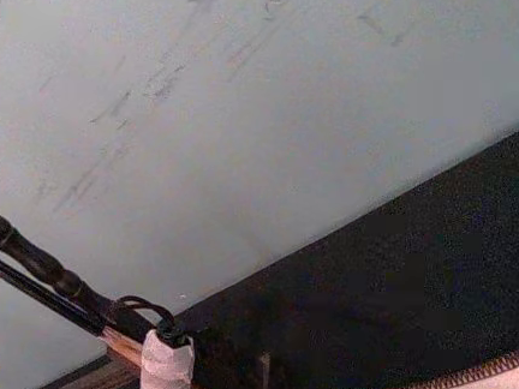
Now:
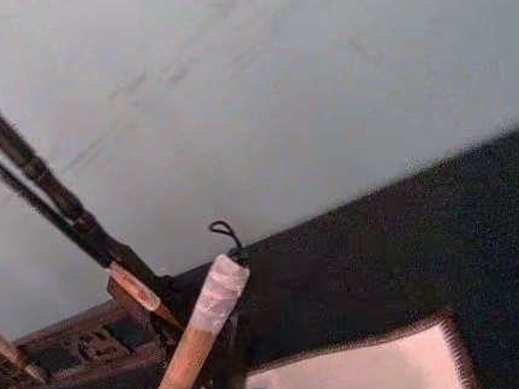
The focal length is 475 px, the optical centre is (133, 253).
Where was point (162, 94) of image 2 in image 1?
[150, 110]
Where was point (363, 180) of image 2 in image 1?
[398, 176]
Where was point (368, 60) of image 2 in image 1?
[386, 36]
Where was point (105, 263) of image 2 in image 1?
[96, 331]
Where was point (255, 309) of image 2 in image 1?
[289, 341]
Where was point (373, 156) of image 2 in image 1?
[406, 147]
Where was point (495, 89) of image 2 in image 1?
out of view
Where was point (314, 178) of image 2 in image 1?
[339, 180]
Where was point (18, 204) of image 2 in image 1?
hidden
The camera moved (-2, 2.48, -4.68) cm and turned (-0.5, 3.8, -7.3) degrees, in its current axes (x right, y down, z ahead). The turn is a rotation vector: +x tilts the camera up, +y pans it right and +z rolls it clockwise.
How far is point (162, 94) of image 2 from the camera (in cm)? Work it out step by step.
In image 1: (150, 110)
Lens distortion: small
Corrected for the turn = (150, 110) rotated by (0.5, -3.8, 7.3) degrees = (137, 107)
Disparity in x = 137 − 162 = -25 px
Pixels from centre = 137 − 133 = 4 px
Depth = (focal length × move right − pixels from centre × move ahead) / disparity = (475 × (-2) − 4 × (-4.68)) / (-25) = (-950 − (-18.72)) / (-25) = -931.28 / (-25) = 37.3 cm
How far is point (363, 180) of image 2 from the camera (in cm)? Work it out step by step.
In image 1: (398, 176)
Lens distortion: small
Corrected for the turn = (398, 176) rotated by (0.5, -3.8, 7.3) degrees = (366, 206)
Disparity in y = 206 − 180 = 26 px
Pixels from centre = 206 − 253 = -47 px
Depth = (focal length × move down − pixels from centre × move ahead) / disparity = (475 × 2.48 − (-47) × (-4.68)) / 26 = (1178 − 219.96) / 26 = 958.04 / 26 = 36.8 cm
